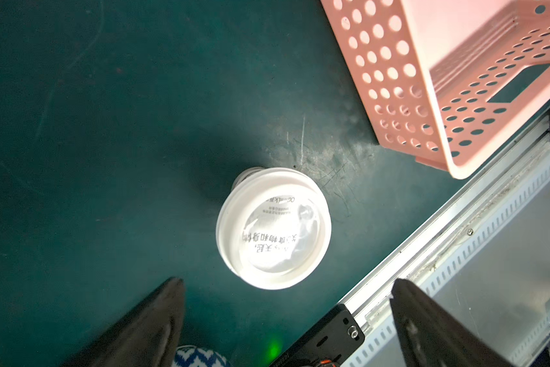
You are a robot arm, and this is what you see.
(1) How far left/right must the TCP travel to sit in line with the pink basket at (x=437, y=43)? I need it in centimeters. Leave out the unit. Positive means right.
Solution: 15.8
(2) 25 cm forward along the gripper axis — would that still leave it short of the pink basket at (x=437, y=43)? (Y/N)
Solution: N
